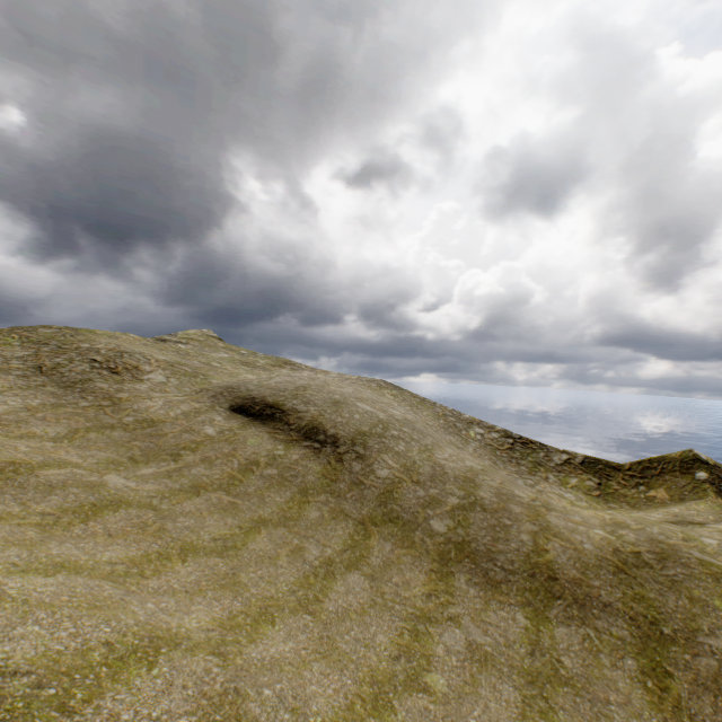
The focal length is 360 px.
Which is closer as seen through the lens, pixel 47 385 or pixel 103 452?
pixel 103 452

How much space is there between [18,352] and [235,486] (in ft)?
65.9

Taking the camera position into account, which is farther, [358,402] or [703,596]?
[358,402]

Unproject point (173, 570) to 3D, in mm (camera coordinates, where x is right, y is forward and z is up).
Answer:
(-4732, 9094, -5272)

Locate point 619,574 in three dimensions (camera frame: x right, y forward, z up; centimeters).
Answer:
(939, 1309, -775)

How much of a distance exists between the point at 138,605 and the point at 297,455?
36.7 ft

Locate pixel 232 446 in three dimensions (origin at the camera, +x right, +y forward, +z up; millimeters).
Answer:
(-6412, 18078, -4265)

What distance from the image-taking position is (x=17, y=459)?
38.1 feet

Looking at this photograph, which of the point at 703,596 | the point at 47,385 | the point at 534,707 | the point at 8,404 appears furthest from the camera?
the point at 47,385

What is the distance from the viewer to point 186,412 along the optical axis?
20.6 meters

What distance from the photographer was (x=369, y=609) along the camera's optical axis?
33.5 ft

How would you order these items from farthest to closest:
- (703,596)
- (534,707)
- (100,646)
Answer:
(703,596), (534,707), (100,646)

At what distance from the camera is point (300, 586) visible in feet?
33.7

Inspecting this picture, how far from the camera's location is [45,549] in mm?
7930

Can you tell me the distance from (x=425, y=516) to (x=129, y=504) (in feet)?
35.9

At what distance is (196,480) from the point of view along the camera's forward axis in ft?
48.2

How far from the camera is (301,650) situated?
7797 mm

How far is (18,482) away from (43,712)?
899 centimetres

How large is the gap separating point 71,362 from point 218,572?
67.0 feet

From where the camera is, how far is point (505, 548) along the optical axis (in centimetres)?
1398

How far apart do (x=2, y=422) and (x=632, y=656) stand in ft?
76.6

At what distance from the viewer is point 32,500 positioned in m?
10.1

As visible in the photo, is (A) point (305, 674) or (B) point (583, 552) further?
(B) point (583, 552)
